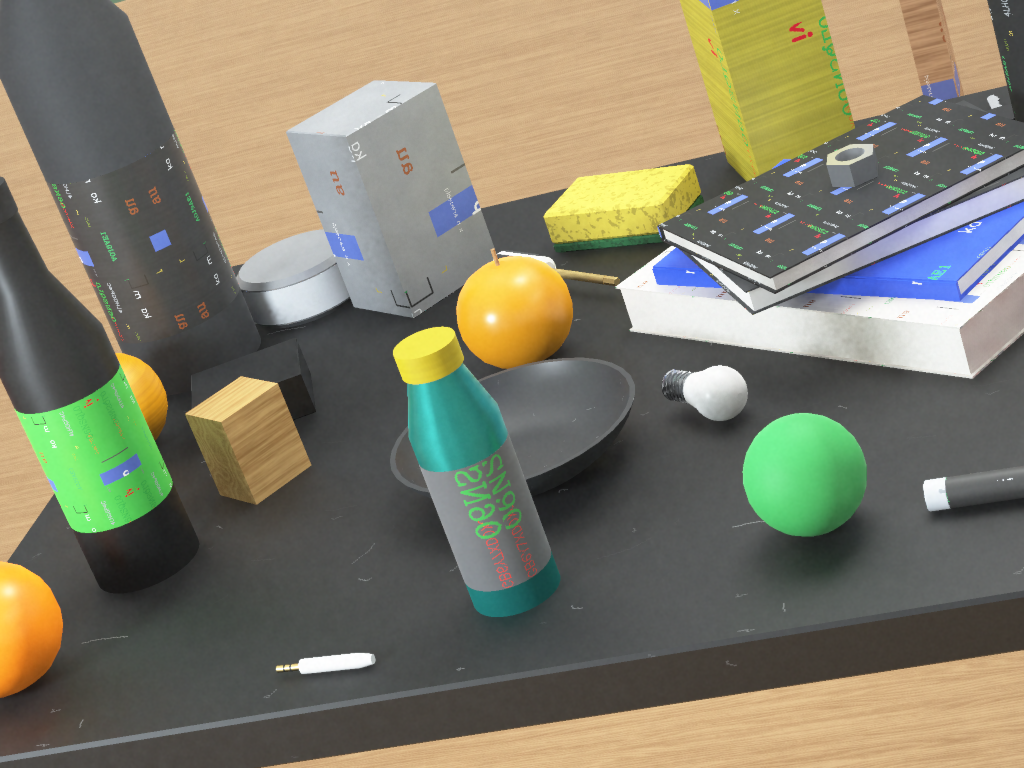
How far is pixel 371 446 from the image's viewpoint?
4.011 feet

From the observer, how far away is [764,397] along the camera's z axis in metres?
1.122

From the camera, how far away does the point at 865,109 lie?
3.408 metres

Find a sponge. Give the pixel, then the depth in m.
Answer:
(621, 208), 1.351 m

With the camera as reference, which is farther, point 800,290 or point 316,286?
point 316,286

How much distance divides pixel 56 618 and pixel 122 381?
0.131 m

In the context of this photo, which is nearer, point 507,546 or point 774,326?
point 507,546

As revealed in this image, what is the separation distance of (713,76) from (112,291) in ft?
1.344

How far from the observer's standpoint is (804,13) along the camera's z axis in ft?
4.290

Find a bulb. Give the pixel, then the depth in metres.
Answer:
(708, 391), 1.098 metres

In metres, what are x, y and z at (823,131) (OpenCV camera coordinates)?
(0.196, -0.159, 1.339)

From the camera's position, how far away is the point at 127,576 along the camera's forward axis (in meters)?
1.152

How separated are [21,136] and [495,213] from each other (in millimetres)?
3696

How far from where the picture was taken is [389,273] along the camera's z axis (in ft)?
4.474

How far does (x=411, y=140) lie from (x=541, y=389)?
0.805 ft

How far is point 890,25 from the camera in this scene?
12.225 feet

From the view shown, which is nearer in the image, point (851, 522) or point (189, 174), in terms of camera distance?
point (851, 522)

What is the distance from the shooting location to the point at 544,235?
1.427 m

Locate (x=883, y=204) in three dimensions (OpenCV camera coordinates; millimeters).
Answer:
(197, -95, 1129)
